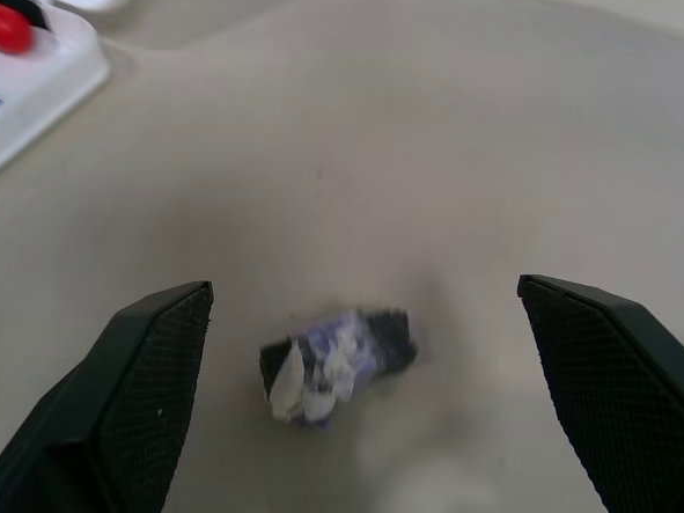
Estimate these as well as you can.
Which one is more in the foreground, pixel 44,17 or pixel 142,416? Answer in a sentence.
Pretty sure it's pixel 142,416.
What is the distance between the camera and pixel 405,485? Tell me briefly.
Approximately 114 millimetres.
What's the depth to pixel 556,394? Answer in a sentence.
I'd estimate 89 millimetres.
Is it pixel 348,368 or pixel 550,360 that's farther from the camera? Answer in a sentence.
The farther one is pixel 348,368.
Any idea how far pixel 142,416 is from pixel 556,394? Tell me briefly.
approx 74 millimetres
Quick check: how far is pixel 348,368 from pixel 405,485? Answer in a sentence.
They're about 32 millimetres apart.
